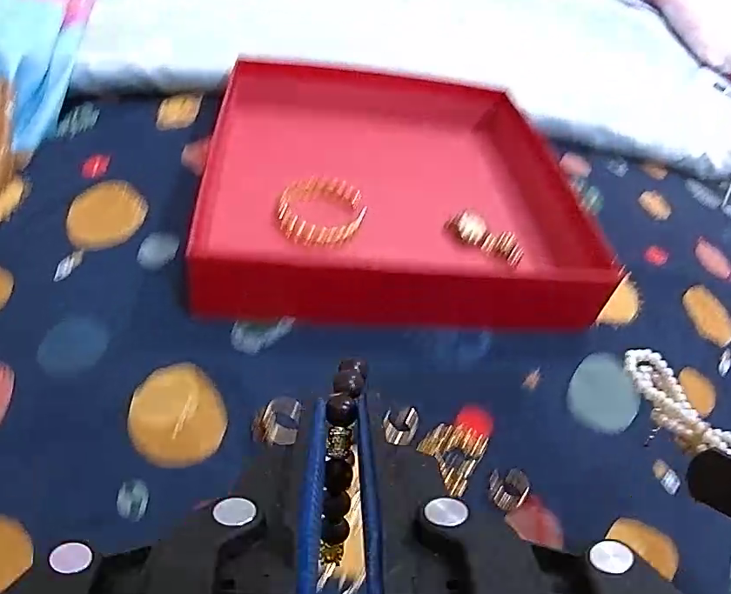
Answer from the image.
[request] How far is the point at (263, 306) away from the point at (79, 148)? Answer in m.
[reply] 0.229 m
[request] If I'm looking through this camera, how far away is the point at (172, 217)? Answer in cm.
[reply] 32.7 cm
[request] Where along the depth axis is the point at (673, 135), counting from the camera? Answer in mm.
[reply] 521 mm
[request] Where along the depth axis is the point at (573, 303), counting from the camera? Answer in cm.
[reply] 29.5 cm
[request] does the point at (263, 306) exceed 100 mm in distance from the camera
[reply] Yes
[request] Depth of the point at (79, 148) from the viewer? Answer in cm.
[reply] 36.6 cm
